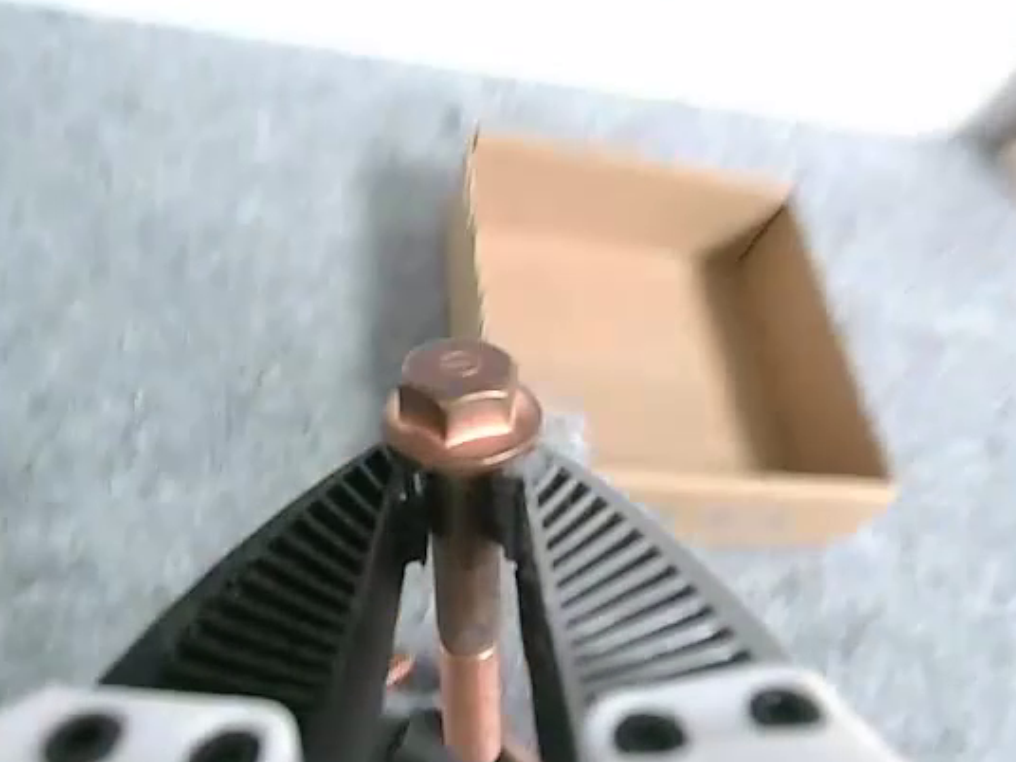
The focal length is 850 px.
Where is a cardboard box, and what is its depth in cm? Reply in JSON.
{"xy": [651, 292], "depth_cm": 39.4}
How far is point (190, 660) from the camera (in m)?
0.083
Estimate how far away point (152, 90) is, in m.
0.378
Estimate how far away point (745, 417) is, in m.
0.368
